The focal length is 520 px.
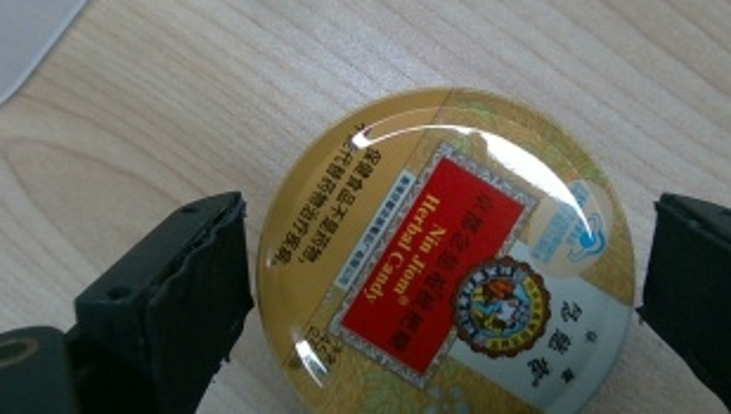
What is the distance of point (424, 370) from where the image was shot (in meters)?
0.083

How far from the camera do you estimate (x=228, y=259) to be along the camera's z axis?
8.5cm

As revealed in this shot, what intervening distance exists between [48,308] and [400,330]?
0.088 metres

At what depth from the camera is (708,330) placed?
7.4 cm

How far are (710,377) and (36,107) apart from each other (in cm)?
14.6

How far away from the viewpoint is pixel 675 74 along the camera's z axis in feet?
0.378

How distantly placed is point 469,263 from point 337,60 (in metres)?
0.062

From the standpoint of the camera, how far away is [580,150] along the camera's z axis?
0.269 feet

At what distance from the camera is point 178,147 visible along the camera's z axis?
122mm

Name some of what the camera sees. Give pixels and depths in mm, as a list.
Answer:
- round candy tin (445, 268): 82 mm

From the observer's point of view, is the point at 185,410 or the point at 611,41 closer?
the point at 185,410

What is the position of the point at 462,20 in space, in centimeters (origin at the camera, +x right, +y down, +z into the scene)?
(2.3, -4.4, 11.8)

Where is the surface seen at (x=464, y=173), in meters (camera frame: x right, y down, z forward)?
(0.016, -0.005, 0.081)

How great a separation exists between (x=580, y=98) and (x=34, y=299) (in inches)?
5.28

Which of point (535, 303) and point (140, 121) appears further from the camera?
point (140, 121)

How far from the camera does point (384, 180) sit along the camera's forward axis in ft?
0.271

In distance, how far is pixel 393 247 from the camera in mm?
82

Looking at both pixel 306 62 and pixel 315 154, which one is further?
pixel 306 62
